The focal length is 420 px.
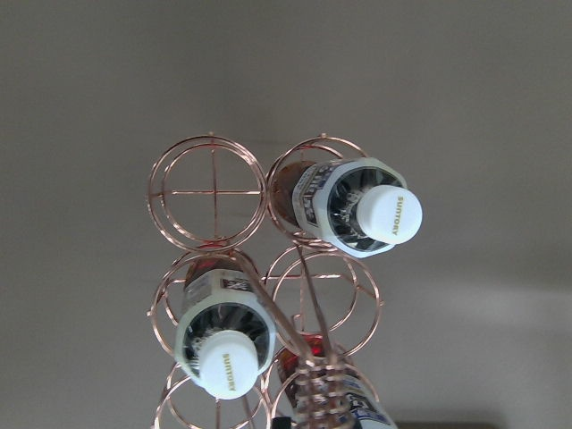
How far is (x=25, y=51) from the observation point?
0.493 metres

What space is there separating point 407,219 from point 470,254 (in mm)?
361

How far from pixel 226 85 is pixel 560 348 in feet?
1.836

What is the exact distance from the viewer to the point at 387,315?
1.771 ft

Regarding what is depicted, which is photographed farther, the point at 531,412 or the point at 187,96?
the point at 531,412

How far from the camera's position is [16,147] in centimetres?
49.8

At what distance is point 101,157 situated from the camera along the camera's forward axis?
506 mm

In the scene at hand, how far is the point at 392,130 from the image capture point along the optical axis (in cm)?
52.9

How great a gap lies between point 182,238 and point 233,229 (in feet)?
0.209

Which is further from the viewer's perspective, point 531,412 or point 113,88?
point 531,412

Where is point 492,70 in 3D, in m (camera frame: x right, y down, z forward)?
(0.266, -0.189, 0.534)

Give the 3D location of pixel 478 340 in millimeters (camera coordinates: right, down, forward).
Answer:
(254, 163, 549)

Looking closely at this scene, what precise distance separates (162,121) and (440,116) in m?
0.350

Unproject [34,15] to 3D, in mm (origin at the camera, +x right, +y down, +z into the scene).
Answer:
(-300, -240, 492)

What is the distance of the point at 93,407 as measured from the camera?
1.705 feet

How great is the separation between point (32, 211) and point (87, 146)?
0.338 ft

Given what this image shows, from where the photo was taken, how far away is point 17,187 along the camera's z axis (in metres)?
0.500

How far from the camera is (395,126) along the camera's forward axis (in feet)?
1.735

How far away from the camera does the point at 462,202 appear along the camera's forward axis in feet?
1.769

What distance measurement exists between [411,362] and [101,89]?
520 millimetres
